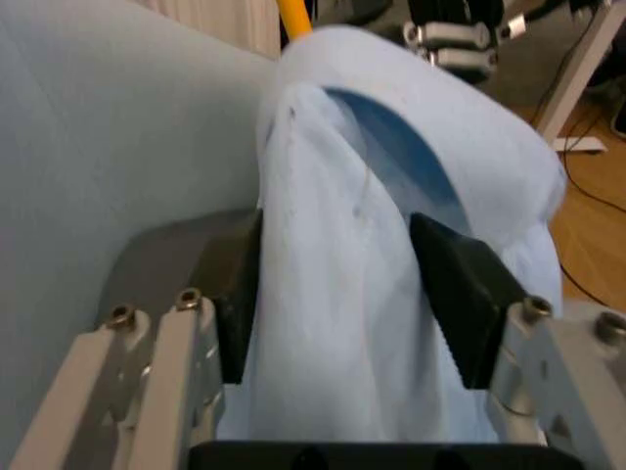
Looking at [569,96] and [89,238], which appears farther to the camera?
[569,96]

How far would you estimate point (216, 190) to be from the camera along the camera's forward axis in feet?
1.89

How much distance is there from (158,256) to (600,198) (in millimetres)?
1449

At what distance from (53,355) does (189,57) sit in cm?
38.4

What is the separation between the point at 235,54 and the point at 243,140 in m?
0.10

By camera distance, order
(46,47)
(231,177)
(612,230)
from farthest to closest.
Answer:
1. (612,230)
2. (231,177)
3. (46,47)

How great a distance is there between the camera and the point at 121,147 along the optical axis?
503 millimetres

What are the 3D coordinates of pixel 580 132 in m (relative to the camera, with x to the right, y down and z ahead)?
(1.100, -0.321, 1.276)

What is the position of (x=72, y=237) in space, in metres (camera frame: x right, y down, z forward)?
(-0.378, 0.000, 0.497)

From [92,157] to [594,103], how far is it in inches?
70.91

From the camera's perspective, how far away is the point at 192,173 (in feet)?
1.80

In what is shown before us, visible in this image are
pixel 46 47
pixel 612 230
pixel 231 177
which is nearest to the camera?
pixel 46 47

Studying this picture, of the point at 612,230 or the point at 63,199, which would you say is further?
the point at 612,230

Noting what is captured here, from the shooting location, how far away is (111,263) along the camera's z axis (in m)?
0.58

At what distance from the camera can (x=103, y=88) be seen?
449 mm

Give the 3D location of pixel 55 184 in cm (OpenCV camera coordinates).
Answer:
(-37.7, -5.9, 46.2)

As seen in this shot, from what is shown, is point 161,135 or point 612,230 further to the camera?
point 612,230

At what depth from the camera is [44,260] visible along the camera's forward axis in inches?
17.68

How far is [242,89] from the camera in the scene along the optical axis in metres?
0.48

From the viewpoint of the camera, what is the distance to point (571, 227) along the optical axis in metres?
1.09

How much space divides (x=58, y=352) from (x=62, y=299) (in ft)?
0.19

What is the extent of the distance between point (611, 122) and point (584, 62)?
39.1 cm

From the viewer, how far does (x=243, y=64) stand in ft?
1.54
